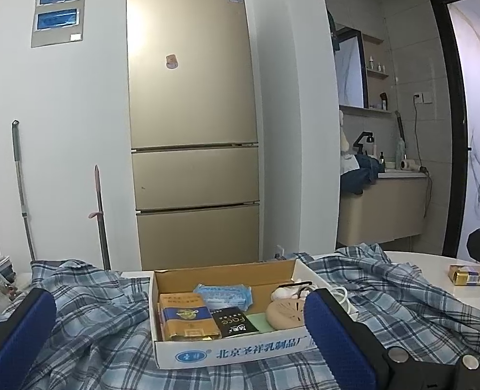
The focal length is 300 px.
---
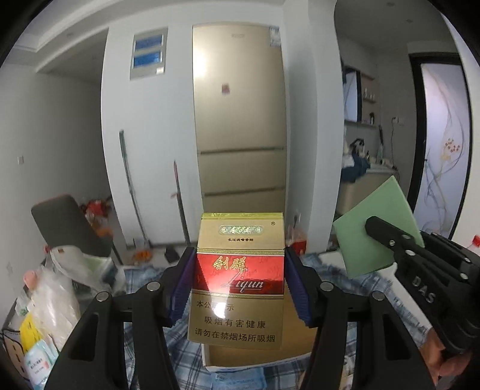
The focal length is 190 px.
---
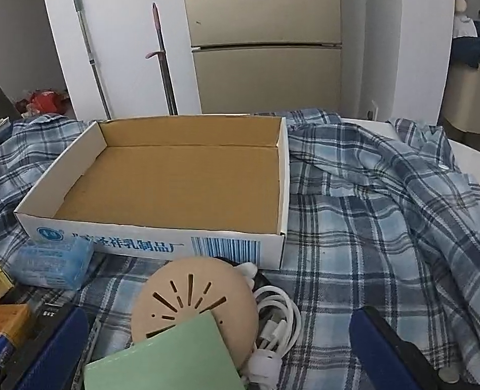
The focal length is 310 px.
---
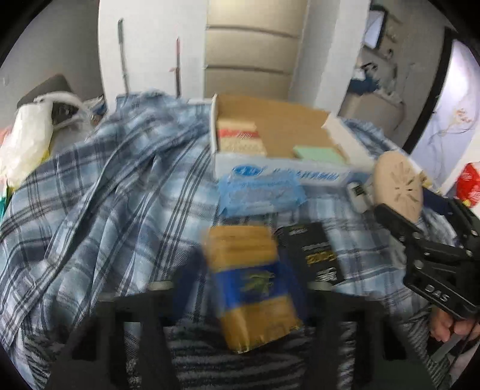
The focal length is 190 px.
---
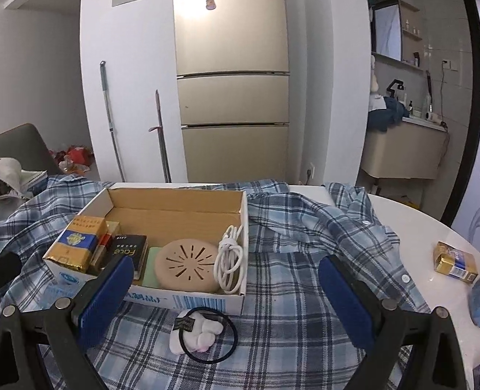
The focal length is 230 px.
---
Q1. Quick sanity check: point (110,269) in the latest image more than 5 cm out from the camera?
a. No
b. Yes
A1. b. Yes

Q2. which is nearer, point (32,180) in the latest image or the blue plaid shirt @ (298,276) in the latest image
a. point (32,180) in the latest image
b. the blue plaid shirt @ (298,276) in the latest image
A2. b. the blue plaid shirt @ (298,276) in the latest image

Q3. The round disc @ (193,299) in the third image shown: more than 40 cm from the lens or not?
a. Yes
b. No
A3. b. No

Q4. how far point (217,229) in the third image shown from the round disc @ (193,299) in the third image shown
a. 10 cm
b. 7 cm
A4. a. 10 cm

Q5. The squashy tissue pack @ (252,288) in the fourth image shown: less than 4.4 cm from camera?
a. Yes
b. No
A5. b. No

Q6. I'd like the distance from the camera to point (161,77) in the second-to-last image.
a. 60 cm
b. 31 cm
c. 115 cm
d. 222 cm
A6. c. 115 cm

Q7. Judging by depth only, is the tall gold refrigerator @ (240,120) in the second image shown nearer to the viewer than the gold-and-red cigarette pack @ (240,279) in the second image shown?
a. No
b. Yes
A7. a. No

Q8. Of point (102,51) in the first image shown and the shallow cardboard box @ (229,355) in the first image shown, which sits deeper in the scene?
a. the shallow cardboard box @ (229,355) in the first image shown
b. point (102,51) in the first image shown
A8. b. point (102,51) in the first image shown

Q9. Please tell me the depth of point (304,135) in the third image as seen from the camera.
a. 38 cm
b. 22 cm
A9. a. 38 cm

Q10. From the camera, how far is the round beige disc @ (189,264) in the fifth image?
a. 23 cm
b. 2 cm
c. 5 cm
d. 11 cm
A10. a. 23 cm

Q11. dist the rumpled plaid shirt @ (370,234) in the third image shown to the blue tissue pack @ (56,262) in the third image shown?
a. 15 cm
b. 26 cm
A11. b. 26 cm

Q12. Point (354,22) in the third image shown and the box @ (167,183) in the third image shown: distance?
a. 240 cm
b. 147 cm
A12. b. 147 cm

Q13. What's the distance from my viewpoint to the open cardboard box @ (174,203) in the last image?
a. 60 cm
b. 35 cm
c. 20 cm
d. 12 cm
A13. b. 35 cm

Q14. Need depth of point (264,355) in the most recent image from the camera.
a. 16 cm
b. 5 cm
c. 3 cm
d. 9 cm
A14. a. 16 cm

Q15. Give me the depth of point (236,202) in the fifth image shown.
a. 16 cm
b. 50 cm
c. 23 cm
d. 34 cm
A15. d. 34 cm

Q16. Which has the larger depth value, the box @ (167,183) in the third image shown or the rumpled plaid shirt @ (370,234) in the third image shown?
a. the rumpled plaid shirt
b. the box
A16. b. the box

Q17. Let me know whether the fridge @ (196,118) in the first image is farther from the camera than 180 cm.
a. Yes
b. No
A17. b. No

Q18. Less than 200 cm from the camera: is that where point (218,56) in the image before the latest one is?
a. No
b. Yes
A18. b. Yes

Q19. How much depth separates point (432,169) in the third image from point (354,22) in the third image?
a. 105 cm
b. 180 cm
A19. a. 105 cm

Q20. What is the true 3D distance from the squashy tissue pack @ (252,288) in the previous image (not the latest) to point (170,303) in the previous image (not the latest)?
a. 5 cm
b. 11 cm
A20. a. 5 cm

